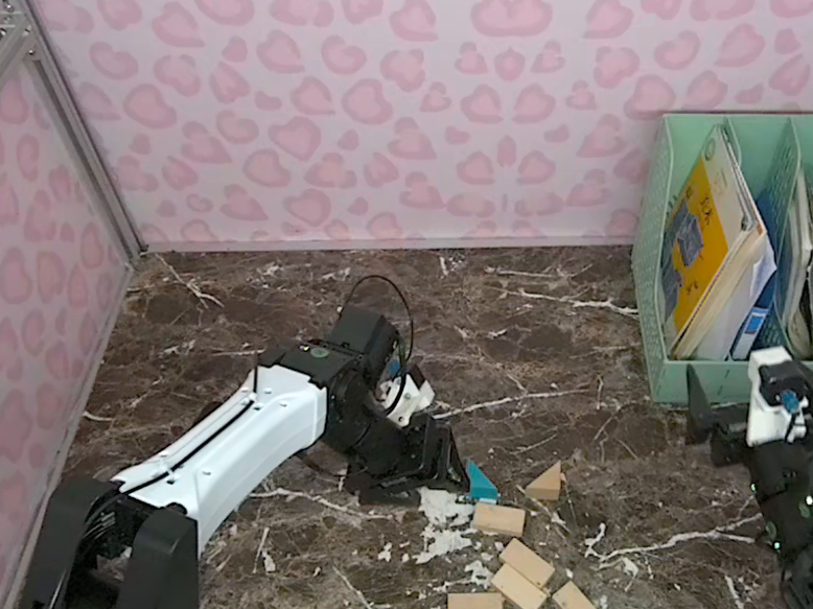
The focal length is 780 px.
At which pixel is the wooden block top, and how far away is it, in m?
(488, 518), 0.934 m
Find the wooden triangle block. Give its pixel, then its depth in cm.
(546, 488), 95.5 cm
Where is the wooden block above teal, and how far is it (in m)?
(462, 607), 0.865 m
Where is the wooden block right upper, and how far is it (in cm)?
(574, 602), 86.9 cm
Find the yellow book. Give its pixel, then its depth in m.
(712, 225), 0.986 m
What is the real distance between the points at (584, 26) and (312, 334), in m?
0.562
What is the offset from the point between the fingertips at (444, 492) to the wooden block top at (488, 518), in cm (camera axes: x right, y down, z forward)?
5.0, 5.1, 8.6
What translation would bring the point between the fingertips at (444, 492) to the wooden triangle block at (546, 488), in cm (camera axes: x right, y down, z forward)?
12.1, 2.0, 10.6
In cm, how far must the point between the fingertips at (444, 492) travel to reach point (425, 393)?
10.9
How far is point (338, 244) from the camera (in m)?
1.262
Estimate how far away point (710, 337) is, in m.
1.011
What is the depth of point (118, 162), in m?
1.149
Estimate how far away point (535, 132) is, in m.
1.122
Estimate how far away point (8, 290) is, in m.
0.967
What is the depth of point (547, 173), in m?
1.176
